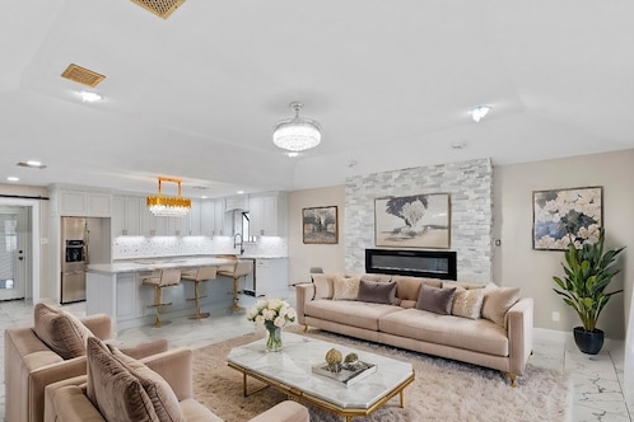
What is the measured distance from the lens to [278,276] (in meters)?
8.22

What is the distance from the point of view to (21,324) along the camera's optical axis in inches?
209

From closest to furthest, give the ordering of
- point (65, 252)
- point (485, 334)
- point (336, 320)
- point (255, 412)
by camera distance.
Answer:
1. point (255, 412)
2. point (485, 334)
3. point (336, 320)
4. point (65, 252)

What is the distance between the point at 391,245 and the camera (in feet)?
21.4

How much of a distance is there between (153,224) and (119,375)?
308 inches

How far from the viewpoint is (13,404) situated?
2150 mm

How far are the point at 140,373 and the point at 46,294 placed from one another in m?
7.23

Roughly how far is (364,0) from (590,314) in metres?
4.34

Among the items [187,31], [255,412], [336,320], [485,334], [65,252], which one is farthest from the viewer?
[65,252]

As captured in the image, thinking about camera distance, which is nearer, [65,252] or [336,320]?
[336,320]

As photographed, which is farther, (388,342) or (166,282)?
(166,282)

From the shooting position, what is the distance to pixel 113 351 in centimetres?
170

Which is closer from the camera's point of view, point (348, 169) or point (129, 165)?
point (129, 165)

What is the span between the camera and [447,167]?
19.6 feet

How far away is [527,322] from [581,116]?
2090 mm

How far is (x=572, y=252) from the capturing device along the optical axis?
465 cm

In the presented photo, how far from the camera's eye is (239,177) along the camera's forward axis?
673 centimetres

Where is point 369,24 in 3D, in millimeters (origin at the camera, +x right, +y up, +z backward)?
(320, 1173, -2415)

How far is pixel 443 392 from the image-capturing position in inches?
128

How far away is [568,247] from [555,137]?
1438 millimetres

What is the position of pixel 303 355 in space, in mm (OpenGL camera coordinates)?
(-130, -1302, -3182)

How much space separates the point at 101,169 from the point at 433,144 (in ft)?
16.6

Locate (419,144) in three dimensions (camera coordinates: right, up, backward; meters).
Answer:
(1.46, 0.96, -5.52)
